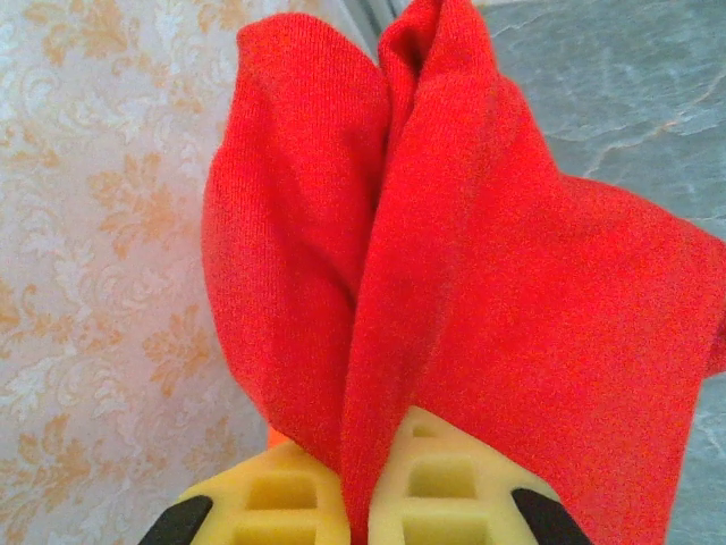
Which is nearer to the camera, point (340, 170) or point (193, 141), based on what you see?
point (340, 170)

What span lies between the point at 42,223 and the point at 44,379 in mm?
75

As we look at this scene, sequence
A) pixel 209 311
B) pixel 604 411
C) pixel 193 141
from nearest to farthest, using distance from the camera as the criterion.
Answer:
pixel 604 411 → pixel 193 141 → pixel 209 311

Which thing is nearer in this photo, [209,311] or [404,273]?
[404,273]

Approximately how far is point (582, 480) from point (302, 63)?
0.548 ft

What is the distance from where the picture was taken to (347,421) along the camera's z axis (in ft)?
0.217

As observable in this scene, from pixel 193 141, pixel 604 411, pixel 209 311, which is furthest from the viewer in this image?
pixel 209 311

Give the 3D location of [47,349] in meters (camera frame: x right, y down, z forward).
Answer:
(-0.148, 0.036, 0.210)

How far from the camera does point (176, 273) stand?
10.68 inches

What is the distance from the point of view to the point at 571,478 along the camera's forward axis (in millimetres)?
158

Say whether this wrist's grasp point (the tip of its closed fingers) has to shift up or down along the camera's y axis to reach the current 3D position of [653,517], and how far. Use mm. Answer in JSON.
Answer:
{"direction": "down", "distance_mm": 61}

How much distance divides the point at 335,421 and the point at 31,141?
0.202 m

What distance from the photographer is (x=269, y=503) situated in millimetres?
71

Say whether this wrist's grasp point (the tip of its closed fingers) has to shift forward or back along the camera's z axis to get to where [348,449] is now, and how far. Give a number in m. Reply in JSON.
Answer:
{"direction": "back", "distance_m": 0.028}

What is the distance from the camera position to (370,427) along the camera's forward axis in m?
0.066

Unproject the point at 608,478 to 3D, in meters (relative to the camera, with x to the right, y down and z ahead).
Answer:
(0.094, 0.077, 0.166)

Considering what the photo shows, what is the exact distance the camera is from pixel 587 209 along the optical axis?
6.66 inches

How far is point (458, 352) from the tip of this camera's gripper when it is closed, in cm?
6.3

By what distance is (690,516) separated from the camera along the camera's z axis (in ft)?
0.757

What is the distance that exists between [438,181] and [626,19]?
34.8cm

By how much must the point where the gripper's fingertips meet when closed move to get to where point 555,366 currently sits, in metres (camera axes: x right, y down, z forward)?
(0.070, -0.001, 0.067)

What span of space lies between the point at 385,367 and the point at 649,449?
16.3 centimetres

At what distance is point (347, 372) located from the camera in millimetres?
73

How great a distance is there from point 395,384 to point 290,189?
3.7 centimetres

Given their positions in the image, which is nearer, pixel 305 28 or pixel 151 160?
pixel 305 28

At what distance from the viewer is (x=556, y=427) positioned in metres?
0.156

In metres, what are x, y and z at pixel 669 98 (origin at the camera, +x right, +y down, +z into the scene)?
(0.206, -0.115, 0.291)
